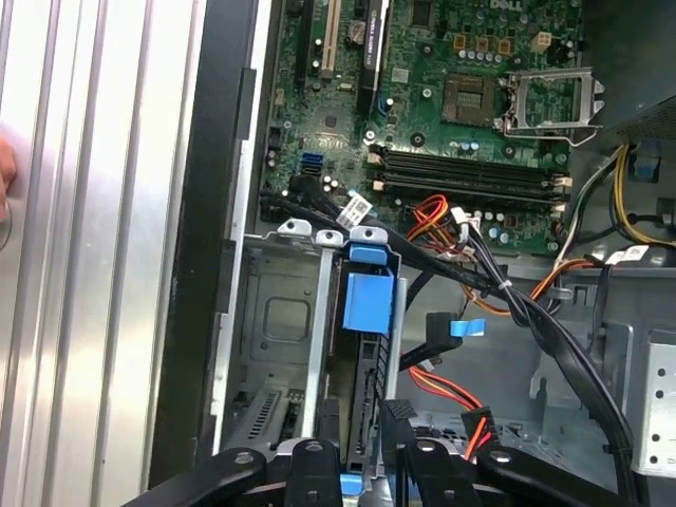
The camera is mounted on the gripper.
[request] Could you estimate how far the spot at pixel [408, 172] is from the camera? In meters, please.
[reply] about 0.332 m
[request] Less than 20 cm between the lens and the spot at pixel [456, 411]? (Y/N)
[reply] N
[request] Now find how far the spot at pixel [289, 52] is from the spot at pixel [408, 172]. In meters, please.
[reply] about 0.137 m
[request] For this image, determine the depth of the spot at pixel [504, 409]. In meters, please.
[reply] about 0.352 m
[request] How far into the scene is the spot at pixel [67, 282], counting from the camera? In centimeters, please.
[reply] about 35.0 cm
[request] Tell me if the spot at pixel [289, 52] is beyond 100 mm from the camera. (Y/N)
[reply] Y
